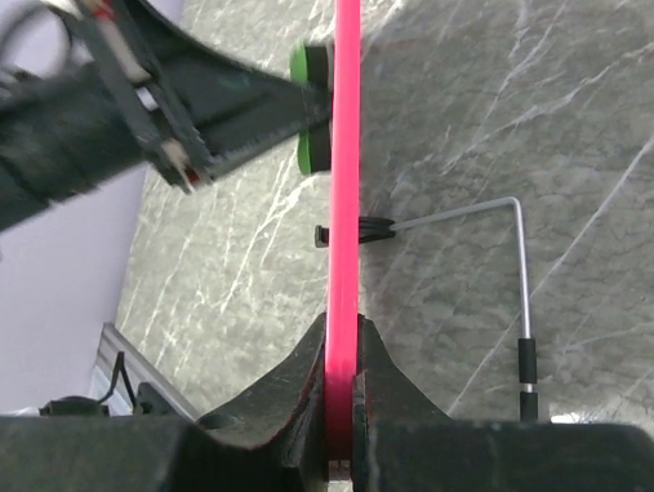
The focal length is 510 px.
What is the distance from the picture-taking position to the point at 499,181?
0.328 meters

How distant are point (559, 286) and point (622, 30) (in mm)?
151

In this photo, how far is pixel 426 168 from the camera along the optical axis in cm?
37.7

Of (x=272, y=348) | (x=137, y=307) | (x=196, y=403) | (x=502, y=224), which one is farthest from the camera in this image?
(x=137, y=307)

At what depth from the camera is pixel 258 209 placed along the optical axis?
54.4 cm

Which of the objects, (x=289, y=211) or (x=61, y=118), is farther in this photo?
(x=289, y=211)

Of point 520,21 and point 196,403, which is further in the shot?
point 196,403

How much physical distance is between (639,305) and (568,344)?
4.4 centimetres

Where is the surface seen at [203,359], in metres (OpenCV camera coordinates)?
(-0.142, 0.131, 0.590)

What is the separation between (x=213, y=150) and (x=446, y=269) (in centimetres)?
17.7

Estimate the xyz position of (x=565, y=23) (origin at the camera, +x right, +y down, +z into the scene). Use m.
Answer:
(0.149, -0.139, 0.309)

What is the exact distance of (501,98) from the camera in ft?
1.105

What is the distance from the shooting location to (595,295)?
0.270 m

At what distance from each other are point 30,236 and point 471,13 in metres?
0.668

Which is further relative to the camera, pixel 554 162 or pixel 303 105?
pixel 554 162

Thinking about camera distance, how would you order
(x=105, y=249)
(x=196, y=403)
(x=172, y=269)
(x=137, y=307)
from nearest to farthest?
(x=196, y=403) → (x=172, y=269) → (x=137, y=307) → (x=105, y=249)

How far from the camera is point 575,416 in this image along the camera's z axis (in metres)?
0.268

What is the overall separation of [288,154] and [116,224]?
0.416 meters

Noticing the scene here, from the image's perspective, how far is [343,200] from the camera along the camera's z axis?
0.115m

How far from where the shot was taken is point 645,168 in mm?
260

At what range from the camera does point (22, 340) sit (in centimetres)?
77.4

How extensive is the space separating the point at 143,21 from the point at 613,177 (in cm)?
25.8

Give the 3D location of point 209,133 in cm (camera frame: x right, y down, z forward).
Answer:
(-5.9, -5.7, 26.4)
